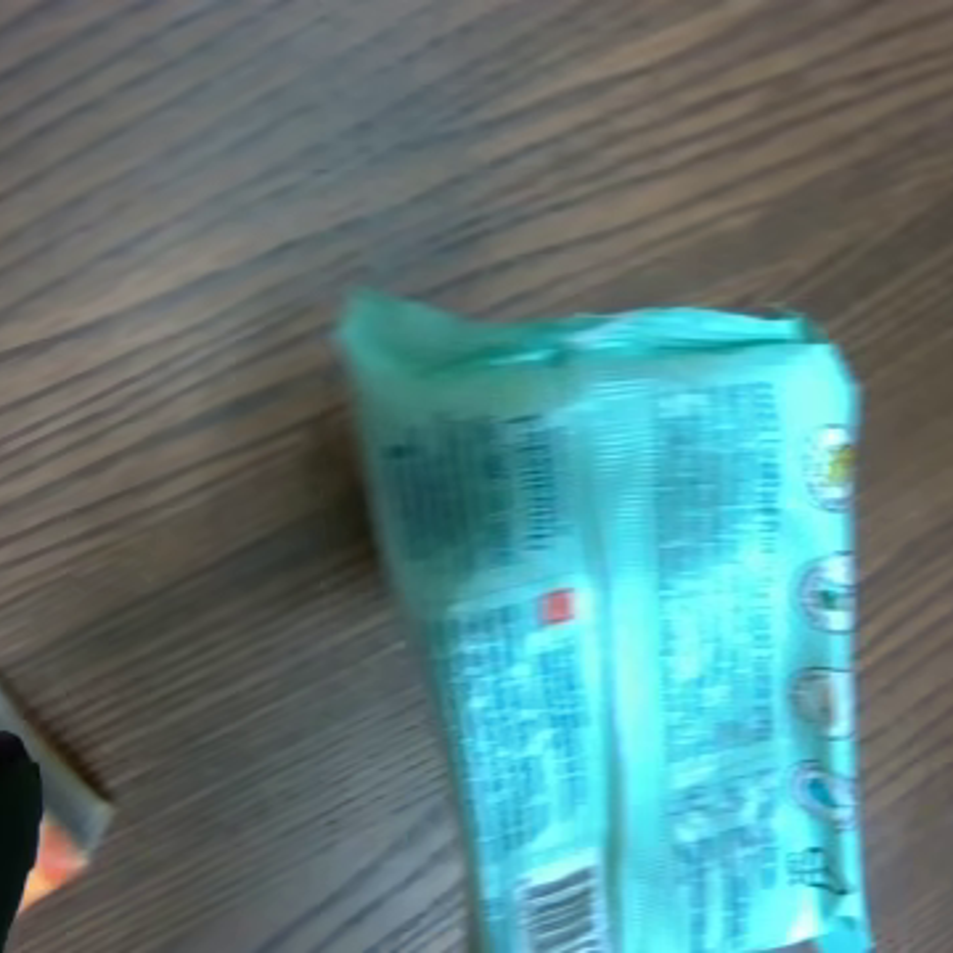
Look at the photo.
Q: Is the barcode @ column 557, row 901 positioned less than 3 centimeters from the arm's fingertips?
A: no
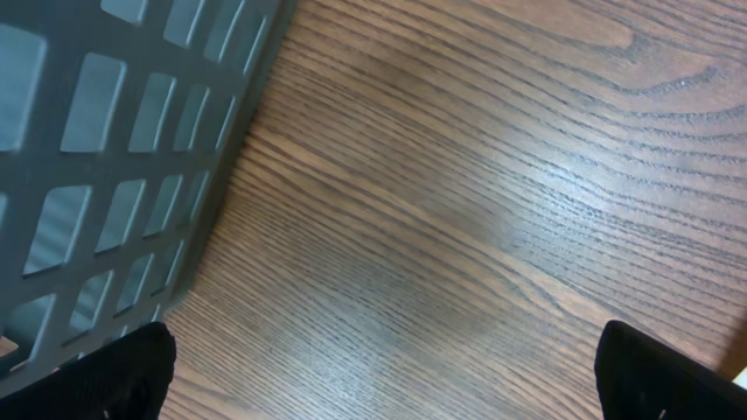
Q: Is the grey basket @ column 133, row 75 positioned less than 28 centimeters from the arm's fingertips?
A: yes
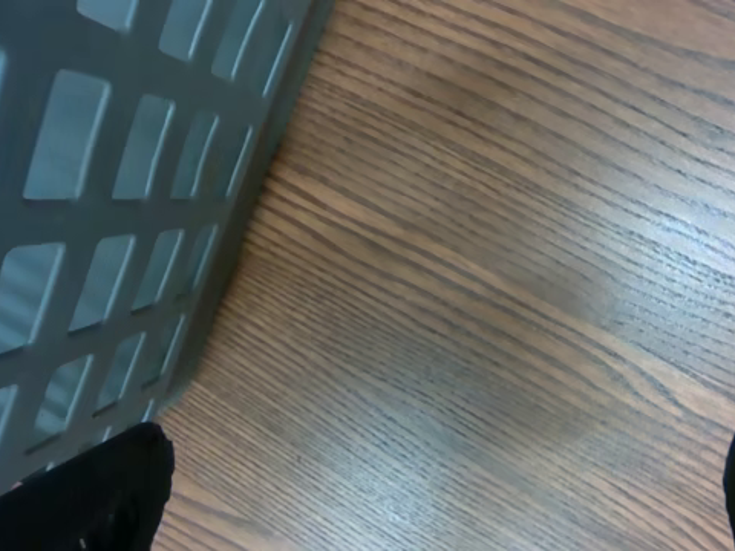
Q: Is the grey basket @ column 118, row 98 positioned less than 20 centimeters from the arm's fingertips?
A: yes
